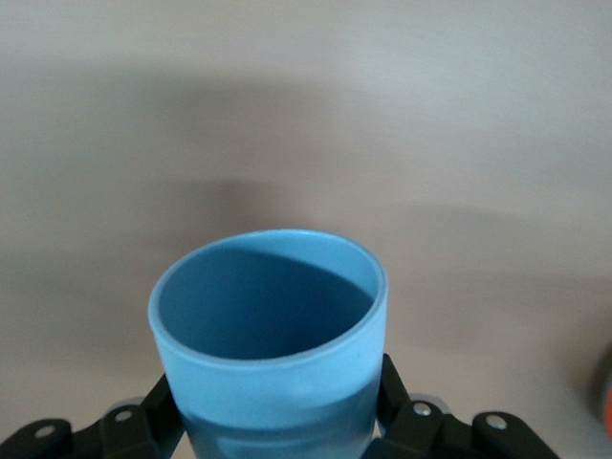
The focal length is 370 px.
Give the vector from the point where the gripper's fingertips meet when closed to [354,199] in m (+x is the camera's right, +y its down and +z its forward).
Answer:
(0.042, -0.081, 0.090)

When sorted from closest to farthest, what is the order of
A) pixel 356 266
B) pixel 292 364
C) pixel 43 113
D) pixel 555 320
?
pixel 292 364 → pixel 356 266 → pixel 43 113 → pixel 555 320

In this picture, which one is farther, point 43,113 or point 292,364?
point 43,113

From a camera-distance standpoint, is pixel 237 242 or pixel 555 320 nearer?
pixel 237 242

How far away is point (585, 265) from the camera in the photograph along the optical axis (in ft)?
0.865

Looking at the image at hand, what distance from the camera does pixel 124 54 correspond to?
0.226 m

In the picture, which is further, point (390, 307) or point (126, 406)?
point (390, 307)

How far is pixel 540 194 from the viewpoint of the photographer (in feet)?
0.808

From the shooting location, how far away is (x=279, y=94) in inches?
9.08

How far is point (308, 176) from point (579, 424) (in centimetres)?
31.7

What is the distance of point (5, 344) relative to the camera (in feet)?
1.027

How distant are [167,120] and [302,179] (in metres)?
0.096

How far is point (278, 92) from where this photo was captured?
23.0cm

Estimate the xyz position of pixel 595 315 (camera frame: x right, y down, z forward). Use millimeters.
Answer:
(218, 64, 278)

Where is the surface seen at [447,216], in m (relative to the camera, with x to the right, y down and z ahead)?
(0.096, -0.010, 0.255)

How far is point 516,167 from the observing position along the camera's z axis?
0.241 m

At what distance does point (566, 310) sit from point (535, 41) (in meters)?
0.193

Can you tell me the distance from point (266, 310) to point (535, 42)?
0.707ft

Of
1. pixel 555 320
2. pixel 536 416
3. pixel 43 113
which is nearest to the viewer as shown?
pixel 43 113

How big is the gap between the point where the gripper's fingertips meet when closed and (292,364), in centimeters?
7.3

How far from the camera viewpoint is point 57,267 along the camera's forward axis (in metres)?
0.283

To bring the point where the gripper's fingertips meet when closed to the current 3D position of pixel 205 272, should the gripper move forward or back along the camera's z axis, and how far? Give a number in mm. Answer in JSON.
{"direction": "back", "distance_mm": 19}

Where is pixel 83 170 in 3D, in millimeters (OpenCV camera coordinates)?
(-156, -42, 255)

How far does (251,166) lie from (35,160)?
5.93 inches

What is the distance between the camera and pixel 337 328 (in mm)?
163

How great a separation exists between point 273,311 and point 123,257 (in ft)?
0.550

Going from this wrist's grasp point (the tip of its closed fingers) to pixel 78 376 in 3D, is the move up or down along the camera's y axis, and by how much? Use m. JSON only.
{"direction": "down", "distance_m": 0.068}
